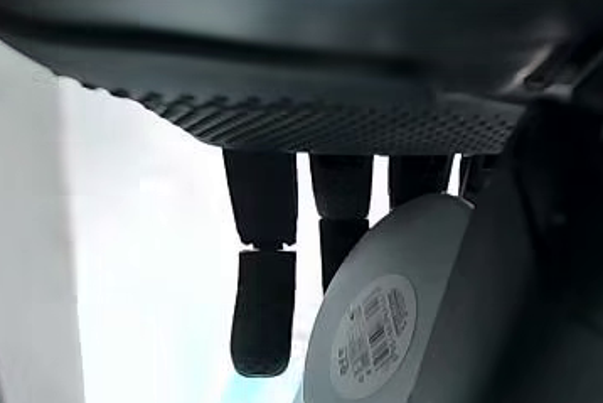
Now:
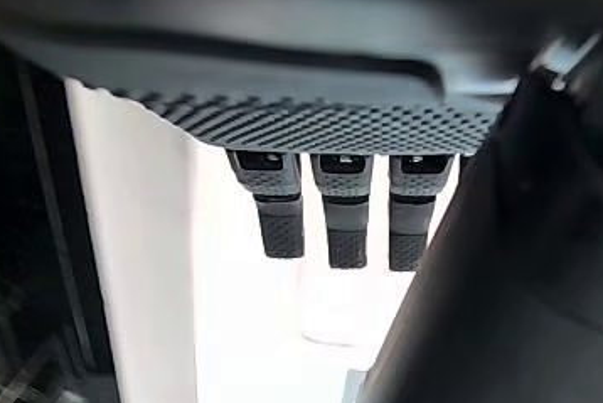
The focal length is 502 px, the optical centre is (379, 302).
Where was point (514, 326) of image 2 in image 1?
on the gripper
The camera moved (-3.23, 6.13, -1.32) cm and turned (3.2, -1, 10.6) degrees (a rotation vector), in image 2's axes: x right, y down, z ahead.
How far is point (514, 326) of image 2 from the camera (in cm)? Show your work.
In image 1: it moves with the camera, so can't triangulate
Depth by eye ≈ 5.2 cm
